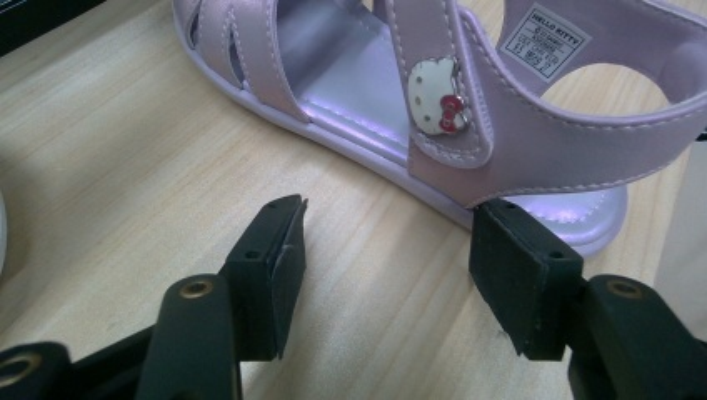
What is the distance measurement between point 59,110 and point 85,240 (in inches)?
2.18

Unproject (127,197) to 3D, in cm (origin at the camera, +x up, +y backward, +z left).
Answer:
(0.1, -11.7, 7.3)

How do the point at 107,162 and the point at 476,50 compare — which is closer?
the point at 476,50

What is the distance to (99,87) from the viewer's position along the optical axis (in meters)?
0.136

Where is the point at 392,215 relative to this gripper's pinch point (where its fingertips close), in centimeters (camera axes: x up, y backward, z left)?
(0.2, -0.6, -0.3)

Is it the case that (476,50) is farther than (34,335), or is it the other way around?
(34,335)

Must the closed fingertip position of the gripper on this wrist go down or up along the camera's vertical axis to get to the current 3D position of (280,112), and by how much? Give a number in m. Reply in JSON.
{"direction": "up", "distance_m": 0.038}

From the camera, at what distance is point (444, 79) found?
77 millimetres

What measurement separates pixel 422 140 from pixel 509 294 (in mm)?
42

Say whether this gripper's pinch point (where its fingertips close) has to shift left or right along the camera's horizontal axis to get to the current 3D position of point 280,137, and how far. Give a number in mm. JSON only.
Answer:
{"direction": "left", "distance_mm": 36}

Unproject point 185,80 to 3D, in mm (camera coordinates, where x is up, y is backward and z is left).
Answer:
(47, -140, 65)

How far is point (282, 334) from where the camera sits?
2.88 inches

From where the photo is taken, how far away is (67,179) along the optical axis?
118 mm

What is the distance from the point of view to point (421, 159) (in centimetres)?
10.4

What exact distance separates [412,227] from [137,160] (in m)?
0.096

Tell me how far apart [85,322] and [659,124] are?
0.456ft

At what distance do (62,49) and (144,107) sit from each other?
0.048m

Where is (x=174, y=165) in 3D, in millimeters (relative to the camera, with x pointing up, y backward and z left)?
(12, -123, 61)

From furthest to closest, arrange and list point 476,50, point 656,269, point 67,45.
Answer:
point 67,45 → point 656,269 → point 476,50

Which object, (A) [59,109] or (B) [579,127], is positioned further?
(A) [59,109]

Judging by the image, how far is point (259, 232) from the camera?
76 millimetres

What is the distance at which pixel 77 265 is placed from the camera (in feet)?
0.347

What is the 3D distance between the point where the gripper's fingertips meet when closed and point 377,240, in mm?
6

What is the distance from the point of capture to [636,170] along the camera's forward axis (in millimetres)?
74

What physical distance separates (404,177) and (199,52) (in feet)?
0.278

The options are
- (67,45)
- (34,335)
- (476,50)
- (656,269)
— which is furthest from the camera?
(67,45)

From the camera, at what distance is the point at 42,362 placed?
49mm
